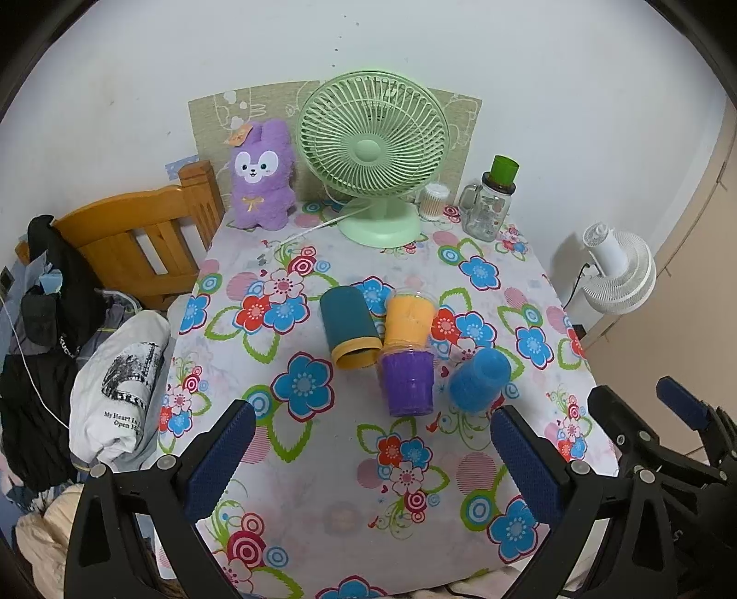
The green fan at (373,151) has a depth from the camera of 328 mm.
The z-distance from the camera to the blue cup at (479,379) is 299 mm.
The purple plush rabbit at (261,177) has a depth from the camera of 455 mm.
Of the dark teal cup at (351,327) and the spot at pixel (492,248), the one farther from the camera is the spot at pixel (492,248).
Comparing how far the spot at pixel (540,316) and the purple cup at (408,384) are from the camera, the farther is the spot at pixel (540,316).
